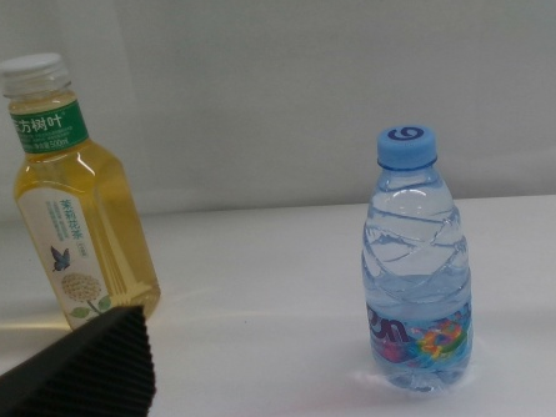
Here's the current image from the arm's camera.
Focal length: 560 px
[INFO] end effector tip to the yellow bottle distance: 328 mm
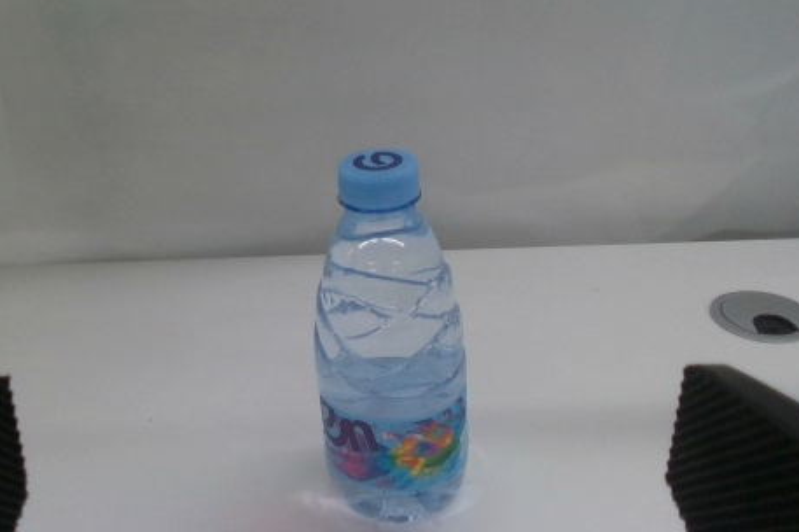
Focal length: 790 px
[INFO] end effector tip to the small round grey fitting at (763,314) distance: 450 mm
